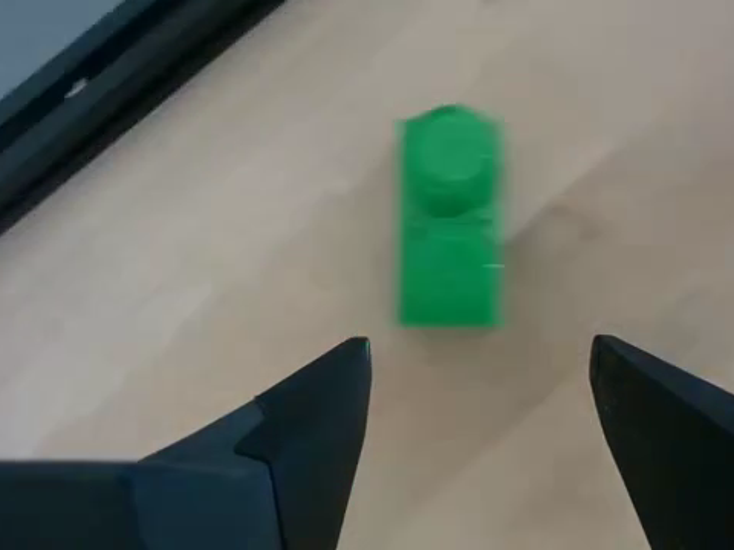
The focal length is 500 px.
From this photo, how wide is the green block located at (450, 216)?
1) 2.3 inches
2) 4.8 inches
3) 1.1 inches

3

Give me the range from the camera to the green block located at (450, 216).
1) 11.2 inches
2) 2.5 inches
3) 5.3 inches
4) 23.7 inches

3

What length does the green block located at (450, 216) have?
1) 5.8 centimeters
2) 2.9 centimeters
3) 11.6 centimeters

1

